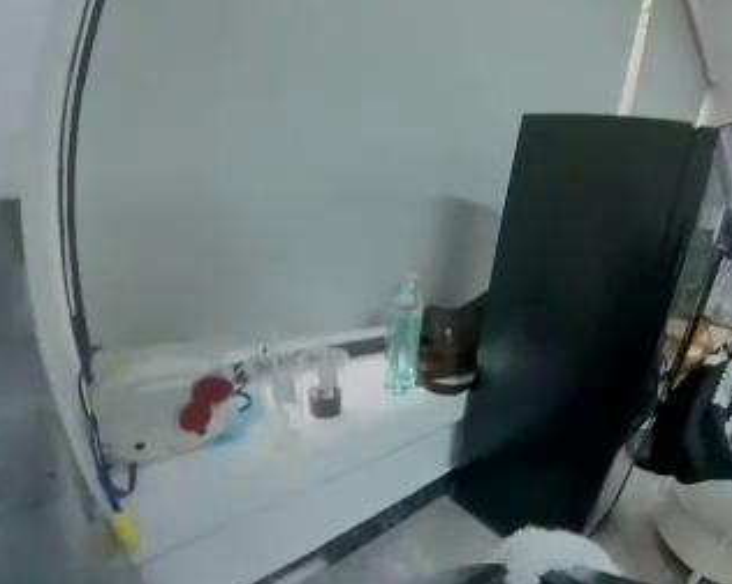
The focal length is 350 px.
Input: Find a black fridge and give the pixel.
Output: (x=580, y=316)
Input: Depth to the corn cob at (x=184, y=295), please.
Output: I can't see the corn cob here.
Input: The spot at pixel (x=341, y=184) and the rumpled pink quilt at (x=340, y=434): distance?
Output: I can't tell, because I don't see any rumpled pink quilt.
